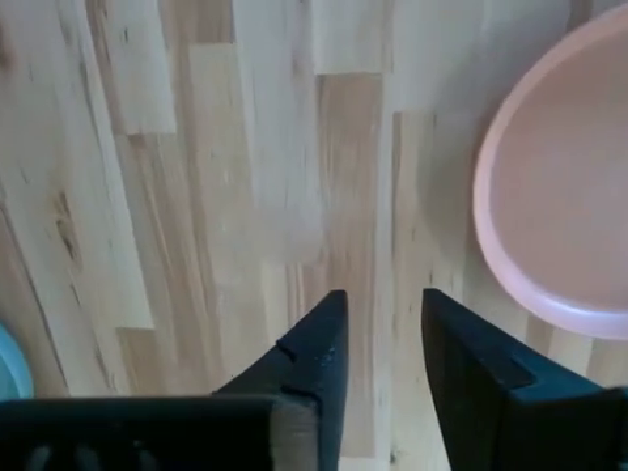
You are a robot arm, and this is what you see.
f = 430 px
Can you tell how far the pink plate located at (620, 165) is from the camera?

Approximately 228 mm.

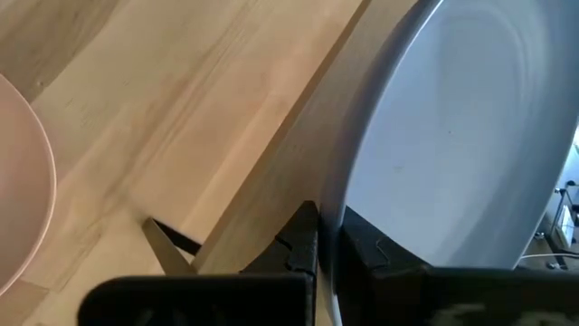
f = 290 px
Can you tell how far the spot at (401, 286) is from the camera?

Approximately 49 mm.

